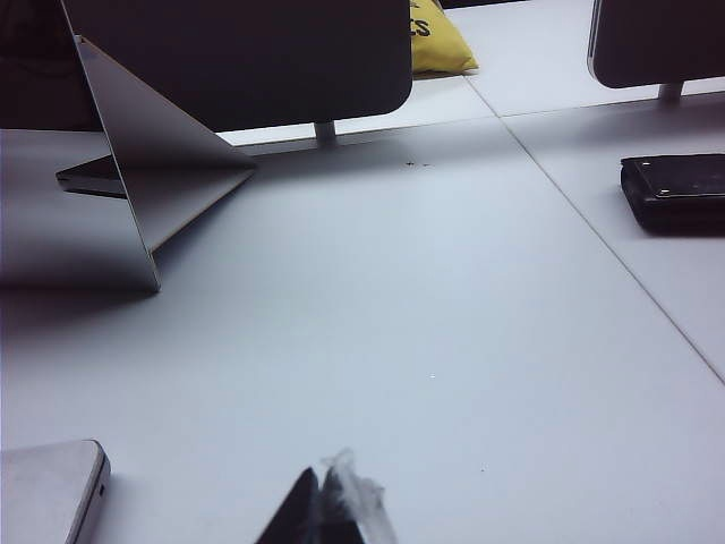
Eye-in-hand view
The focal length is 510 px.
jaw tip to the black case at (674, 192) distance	38.0 cm
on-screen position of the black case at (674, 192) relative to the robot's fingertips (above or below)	above
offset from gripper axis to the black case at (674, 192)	right: 22.7 cm / down: 6.8 cm
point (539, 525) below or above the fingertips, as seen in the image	below
